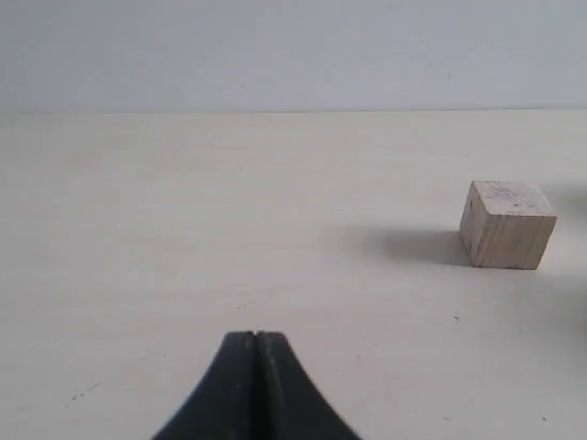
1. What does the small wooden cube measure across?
72 millimetres
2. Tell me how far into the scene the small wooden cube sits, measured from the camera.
386 millimetres
